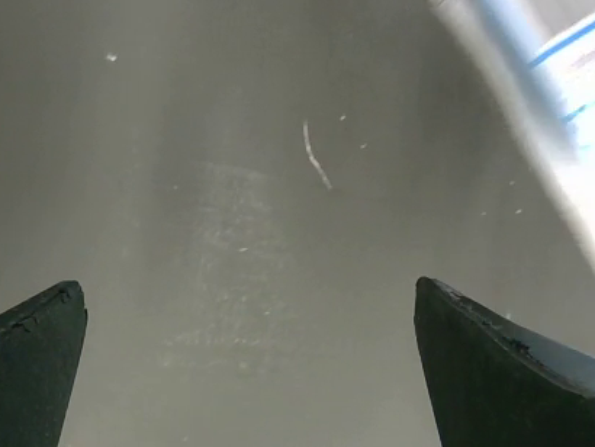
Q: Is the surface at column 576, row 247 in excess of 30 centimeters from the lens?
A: Yes
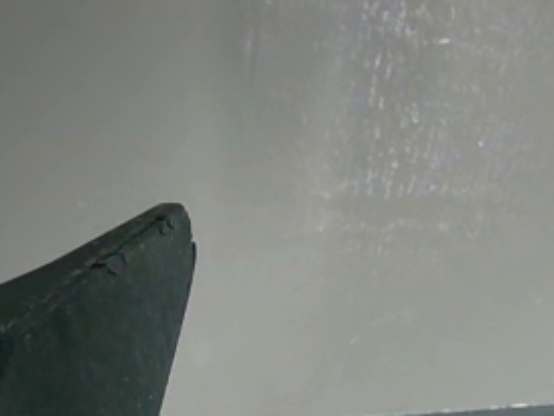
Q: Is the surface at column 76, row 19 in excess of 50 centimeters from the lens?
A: No
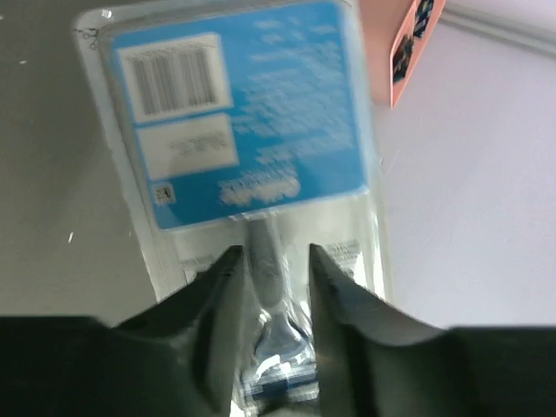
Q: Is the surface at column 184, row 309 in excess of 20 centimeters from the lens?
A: No
